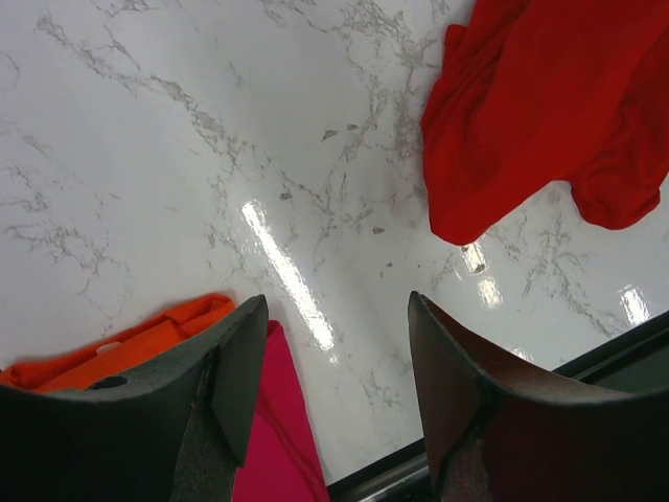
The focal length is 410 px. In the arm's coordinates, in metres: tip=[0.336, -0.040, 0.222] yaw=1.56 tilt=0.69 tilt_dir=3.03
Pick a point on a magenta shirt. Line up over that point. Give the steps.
Magenta shirt: at (277, 451)
Spot straight below the gripper: (320, 228)
Error right in the picture ≈ -0.040 m
Error up in the picture ≈ -0.177 m
Picture right, in the arm's axes = (cos(yaw), sin(yaw)) = (cos(1.56), sin(1.56)) = (0.011, 1.000)
Picture up, in the arm's axes = (-sin(yaw), cos(yaw)) = (-1.000, 0.011)
Move = error right × picture right + error up × picture up = -0.040 × (0.011, 1.000) + (-0.177) × (-1.000, 0.011) = (0.177, -0.042) m
Target = tip + move = (0.336, -0.040) + (0.177, -0.042) = (0.513, -0.082) m
Distance to move = √(0.177² + (-0.042)²) = 0.182 m
Already lined up (within 0.02 m)? 0.182 ≥ 0.02, so no
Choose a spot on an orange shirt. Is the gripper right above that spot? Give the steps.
Orange shirt: at (137, 339)
Spot straight below the gripper: (320, 228)
Error right in the picture ≈ -0.155 m
Error up in the picture ≈ -0.087 m
Picture right, in the arm's axes = (cos(yaw), sin(yaw)) = (cos(1.56), sin(1.56)) = (0.011, 1.000)
Picture up, in the arm's axes = (-sin(yaw), cos(yaw)) = (-1.000, 0.011)
Move = error right × picture right + error up × picture up = -0.155 × (0.011, 1.000) + (-0.087) × (-1.000, 0.011) = (0.085, -0.156) m
Target = tip + move = (0.336, -0.040) + (0.085, -0.156) = (0.421, -0.196) m
Distance to move = √(0.085² + (-0.156)²) = 0.178 m
Lined up (within 0.02 m)? 0.178 ≥ 0.02, so no
